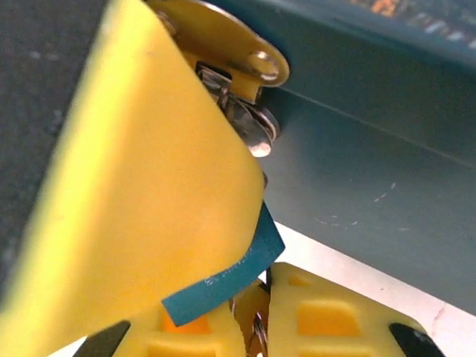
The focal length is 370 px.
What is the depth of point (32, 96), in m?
0.032
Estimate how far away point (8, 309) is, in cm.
3.1
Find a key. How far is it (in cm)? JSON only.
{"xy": [255, 342], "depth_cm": 7.7}
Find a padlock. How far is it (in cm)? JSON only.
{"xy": [253, 125], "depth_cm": 7.1}
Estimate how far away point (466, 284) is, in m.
0.102
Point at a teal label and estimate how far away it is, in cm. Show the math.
Pixel: (228, 275)
Edge pixels: (175, 323), (275, 226)
Size in the image = sqrt((275 - 175)**2 + (323 - 226)**2) = 139 px
Actual size ~ 2.3 cm
Depth = focal length * actual size / size in the image = 370 * 2.3 / 139 = 6.1 cm
